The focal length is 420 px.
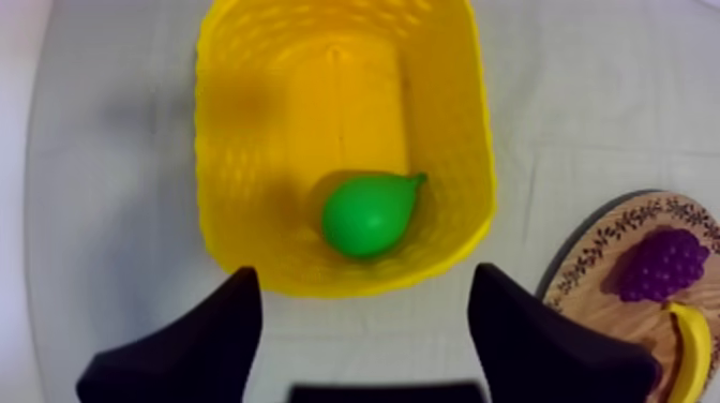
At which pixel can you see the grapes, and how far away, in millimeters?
(664, 263), 329 millimeters

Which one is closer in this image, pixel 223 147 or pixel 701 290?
pixel 223 147

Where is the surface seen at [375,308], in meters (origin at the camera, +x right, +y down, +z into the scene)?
(0.015, 0.094, 0.369)

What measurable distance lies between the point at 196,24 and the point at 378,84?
0.622ft

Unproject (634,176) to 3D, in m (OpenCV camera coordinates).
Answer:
(0.300, -0.031, 0.378)

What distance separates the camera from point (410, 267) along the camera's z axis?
0.876 ft

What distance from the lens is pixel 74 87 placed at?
13.77 inches

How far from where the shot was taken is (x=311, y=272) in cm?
27.6

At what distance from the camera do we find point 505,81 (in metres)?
0.38

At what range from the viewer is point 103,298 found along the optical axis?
353mm

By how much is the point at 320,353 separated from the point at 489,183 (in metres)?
0.22

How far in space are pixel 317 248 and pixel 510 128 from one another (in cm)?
21.4

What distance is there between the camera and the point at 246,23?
10.91 inches

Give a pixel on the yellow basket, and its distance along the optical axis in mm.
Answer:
[455, 129], 303 mm

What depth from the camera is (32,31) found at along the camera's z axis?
1.115ft

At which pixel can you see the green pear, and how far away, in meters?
[368,214], 0.304 meters

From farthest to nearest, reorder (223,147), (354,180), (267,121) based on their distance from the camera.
(267,121)
(354,180)
(223,147)

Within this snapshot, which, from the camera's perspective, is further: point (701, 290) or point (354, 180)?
point (701, 290)

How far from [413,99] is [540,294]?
8.88 inches

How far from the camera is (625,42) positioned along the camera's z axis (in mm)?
380
